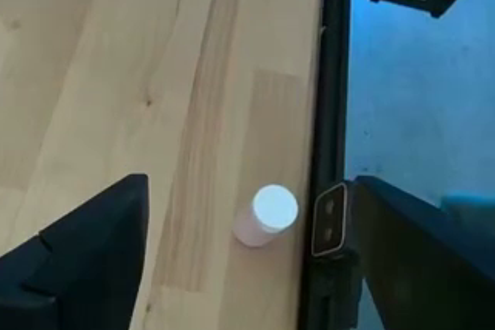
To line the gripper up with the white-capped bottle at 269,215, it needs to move 0.026m to the right.
